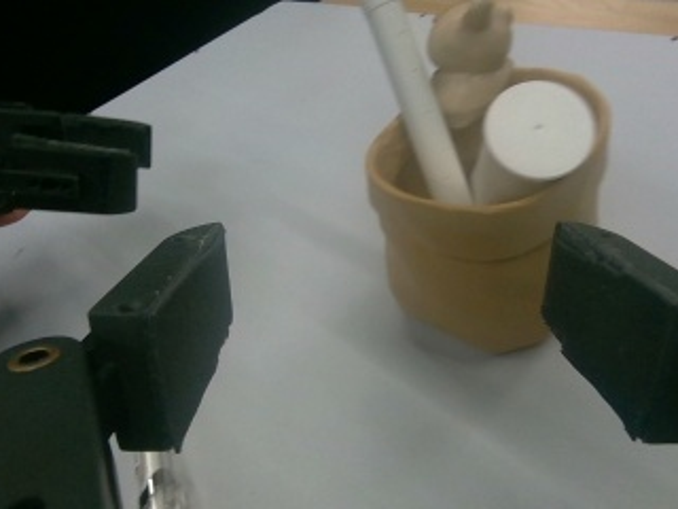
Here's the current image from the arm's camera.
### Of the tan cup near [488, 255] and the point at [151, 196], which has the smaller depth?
The tan cup near [488, 255]

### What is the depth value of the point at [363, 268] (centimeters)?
Approx. 21.8 cm

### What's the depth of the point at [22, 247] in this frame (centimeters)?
Approx. 30.3 cm

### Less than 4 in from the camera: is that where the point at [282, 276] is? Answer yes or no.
No

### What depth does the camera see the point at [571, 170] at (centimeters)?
Approx. 11.0 cm

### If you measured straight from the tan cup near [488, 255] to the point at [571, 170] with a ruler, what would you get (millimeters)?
Approx. 31 mm

